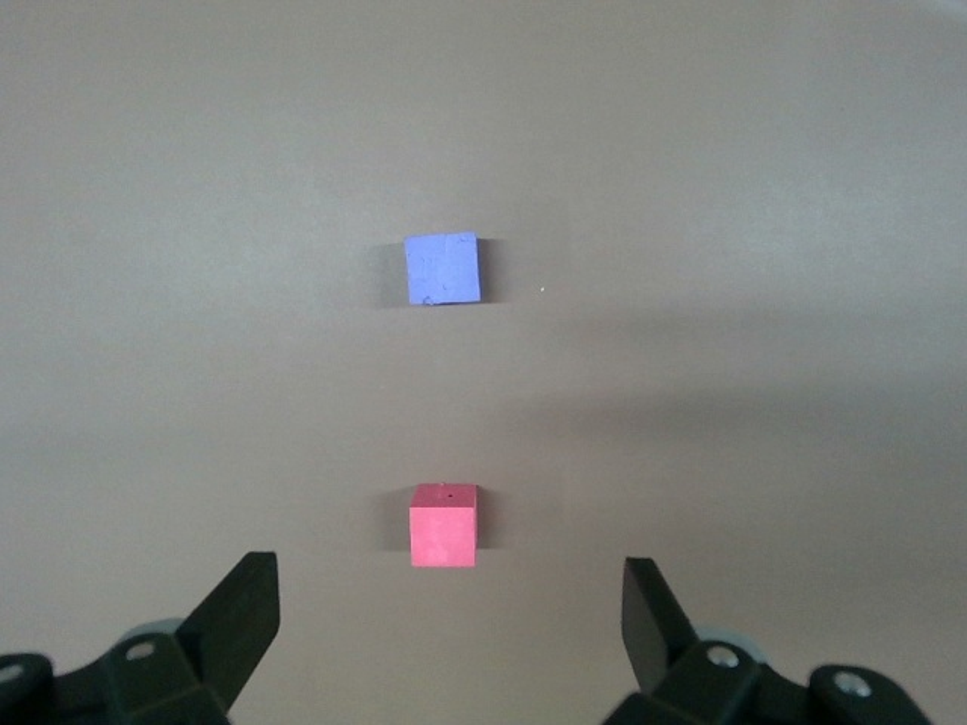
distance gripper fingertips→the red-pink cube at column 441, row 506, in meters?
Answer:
0.385m.
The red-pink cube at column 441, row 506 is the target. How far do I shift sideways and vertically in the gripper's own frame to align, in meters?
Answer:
0.033m left; 0.098m down.
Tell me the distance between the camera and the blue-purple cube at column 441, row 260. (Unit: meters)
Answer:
0.504m.
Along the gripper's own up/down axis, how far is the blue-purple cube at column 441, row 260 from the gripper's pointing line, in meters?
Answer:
0.125m up.
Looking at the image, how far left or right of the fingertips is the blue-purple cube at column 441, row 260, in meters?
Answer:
0.030m left.
